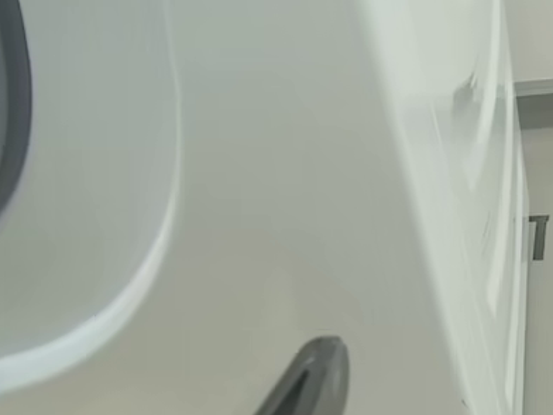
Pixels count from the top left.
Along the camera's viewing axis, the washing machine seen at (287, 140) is 246 mm out.
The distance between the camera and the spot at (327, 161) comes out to 247 mm.
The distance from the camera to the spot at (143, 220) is 307 mm.
